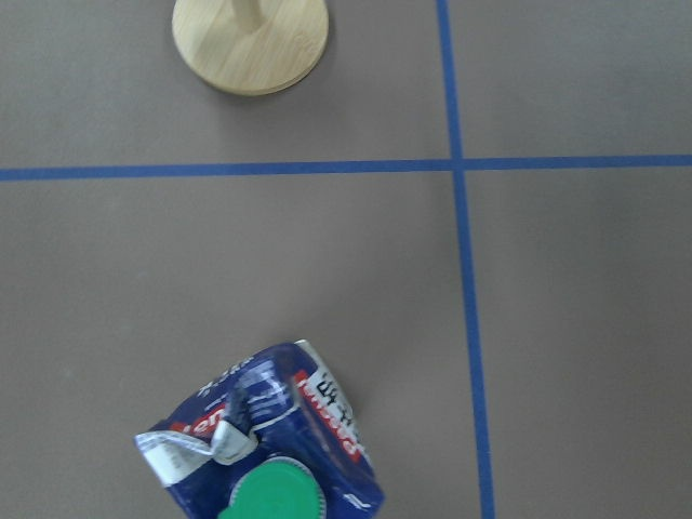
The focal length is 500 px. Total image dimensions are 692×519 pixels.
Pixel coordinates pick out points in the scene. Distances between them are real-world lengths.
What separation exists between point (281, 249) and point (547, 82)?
26.5 cm

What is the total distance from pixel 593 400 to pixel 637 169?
193mm

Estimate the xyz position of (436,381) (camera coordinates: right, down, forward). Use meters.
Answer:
(0.068, 0.090, 0.380)

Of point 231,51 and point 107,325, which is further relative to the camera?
point 231,51

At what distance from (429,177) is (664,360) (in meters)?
0.231

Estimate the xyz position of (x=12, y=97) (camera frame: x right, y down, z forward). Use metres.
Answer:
(-0.272, -0.134, 0.407)

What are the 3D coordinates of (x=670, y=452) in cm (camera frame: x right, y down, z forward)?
(24.4, 14.3, 37.7)

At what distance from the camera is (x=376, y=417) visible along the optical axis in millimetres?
373

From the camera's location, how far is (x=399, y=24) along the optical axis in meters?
0.432

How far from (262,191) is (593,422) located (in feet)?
1.015

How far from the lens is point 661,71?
17.02 inches

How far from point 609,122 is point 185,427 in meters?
0.403

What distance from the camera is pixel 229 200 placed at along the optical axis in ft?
1.307

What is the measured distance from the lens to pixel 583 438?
0.376 m

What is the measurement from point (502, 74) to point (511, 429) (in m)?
0.289

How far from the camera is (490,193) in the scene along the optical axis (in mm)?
407

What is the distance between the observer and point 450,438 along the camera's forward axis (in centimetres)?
37.3

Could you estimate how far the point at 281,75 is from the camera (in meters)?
0.407

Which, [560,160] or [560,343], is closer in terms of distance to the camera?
[560,343]

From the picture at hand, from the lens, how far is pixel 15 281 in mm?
381
